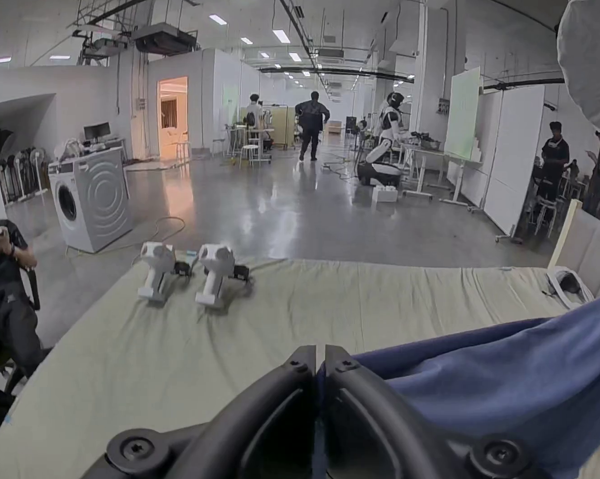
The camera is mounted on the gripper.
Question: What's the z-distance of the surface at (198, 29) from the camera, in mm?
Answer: 5003 mm.

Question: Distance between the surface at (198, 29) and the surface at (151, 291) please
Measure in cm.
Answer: 752.5 cm.

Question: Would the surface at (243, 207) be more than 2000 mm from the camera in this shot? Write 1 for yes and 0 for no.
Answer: 1

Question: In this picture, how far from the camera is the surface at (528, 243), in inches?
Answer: 88.6 in.

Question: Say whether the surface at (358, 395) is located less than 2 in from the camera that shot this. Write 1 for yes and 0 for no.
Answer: 0

